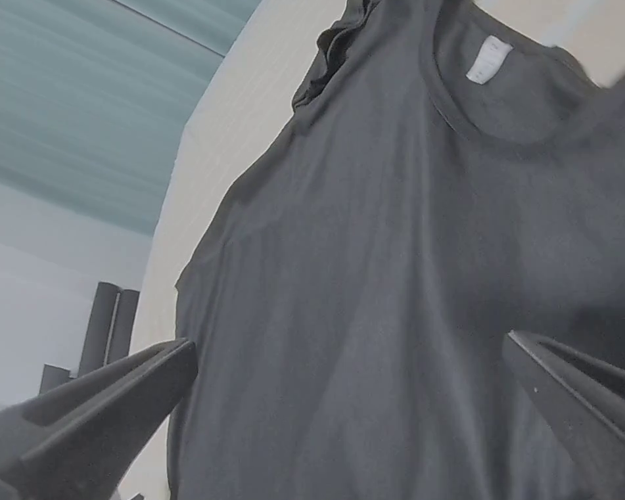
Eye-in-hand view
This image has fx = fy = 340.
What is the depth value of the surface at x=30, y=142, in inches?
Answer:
about 66.8 in
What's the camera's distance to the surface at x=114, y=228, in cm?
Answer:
about 245.8 cm
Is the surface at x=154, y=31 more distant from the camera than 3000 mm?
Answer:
no
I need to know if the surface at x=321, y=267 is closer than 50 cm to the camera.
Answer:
yes
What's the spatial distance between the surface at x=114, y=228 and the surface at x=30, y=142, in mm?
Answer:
about 914 mm
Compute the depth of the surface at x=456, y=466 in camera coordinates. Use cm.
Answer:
about 13.8 cm
